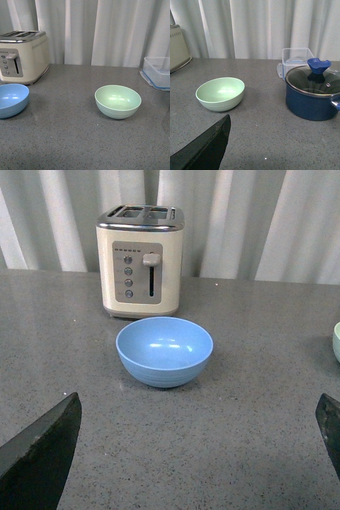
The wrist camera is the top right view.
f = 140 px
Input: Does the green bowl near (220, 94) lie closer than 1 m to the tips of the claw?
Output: yes
